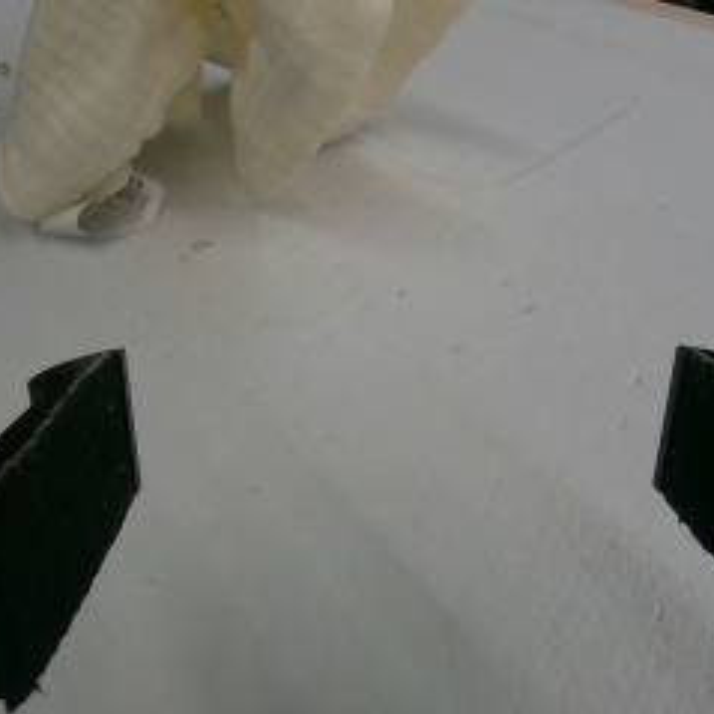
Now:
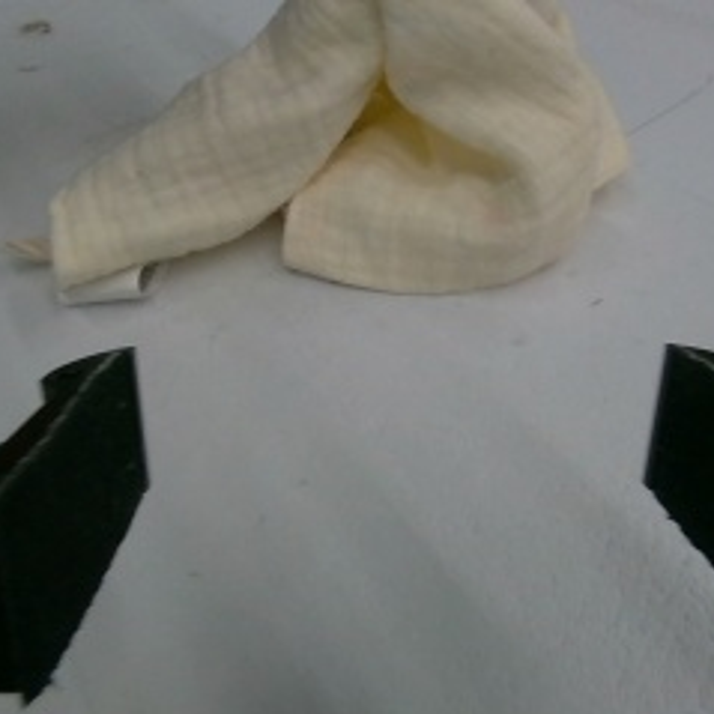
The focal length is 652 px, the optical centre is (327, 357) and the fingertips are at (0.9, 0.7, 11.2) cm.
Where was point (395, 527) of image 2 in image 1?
[350, 529]
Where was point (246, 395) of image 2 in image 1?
[199, 407]
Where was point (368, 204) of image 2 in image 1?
[297, 221]
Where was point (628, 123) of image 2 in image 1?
[560, 143]
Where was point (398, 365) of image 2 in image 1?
[342, 375]
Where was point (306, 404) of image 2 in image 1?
[256, 414]
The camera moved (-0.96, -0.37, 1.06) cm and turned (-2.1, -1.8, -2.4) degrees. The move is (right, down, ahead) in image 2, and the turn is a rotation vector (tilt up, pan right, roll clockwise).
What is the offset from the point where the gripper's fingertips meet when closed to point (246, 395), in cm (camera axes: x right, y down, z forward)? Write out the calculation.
Match in image 1: (199, 407)
Lens distortion: small
Without the rotation = (199, 407) rotated by (2.1, 1.8, 2.4) degrees = (219, 378)
Disparity in x = 219 - 246 = -27 px
Pixels from centre = 219 - 327 = -108 px
Depth = (focal length * move right - pixels from centre * move ahead) / disparity = (652 * (-0.96) - (-108) * 1.06) / (-27) = (-625.92 - (-114.48)) / (-27) = -511.44 / (-27) = 18.9 cm
Right of the camera = (x - centre x) * depth / focal length = (246 - 327) * 18.9 / 652 = -2.3 cm
Down from the camera = (y - centre y) * depth / focal length = (395 - 357) * 18.9 / 652 = 1.1 cm
Offset = (right, down, depth) - fingertips = (-2.3, 1.1, 18.9) - (0.9, 0.7, 11.2) = (-3.2, 0.4, 7.7) cm
Would closing now pinch that exact spot? no
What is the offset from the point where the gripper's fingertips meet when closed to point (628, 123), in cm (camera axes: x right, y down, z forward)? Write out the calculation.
Match in image 1: (560, 143)
Lens distortion: small
Without the rotation = (560, 143) rotated by (2.1, 1.8, 2.4) degrees = (596, 124)
Disparity in x = 596 - 628 = -32 px
Pixels from centre = 596 - 327 = 269 px
Depth = (focal length * move right - pixels from centre * move ahead) / disparity = (652 * (-0.96) - 269 * 1.06) / (-32) = (-625.92 - 285.14) / (-32) = -911.06 / (-32) = 28.5 cm
Right of the camera ~ 13.3 cm
Down from the camera ~ -10.3 cm
Offset = (right, down, depth) - fingertips = (13.3, -10.3, 28.5) - (0.9, 0.7, 11.2) = (12.4, -11.0, 17.3) cm
Would closing now pinch that exact spot? no
